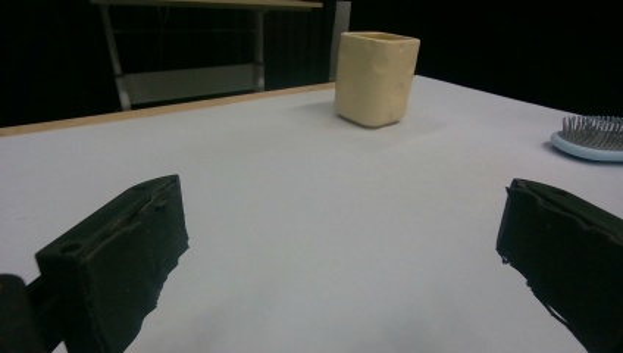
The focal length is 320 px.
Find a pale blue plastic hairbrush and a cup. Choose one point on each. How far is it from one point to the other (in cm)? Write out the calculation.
Pale blue plastic hairbrush: pixel (589, 138), depth ≈ 40.9 cm
Cup: pixel (376, 55), depth ≈ 38.2 cm
Difference across the image ≈ 29.8 cm
Depth difference = 40.9 − 38.2 = 2.7 cm
Straight-line distance = √(difference across the image² + depth difference²) = √(29.8² + 2.7²) = 29.9 cm
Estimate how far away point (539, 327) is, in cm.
17.7
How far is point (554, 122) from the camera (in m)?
0.502
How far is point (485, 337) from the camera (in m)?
0.170
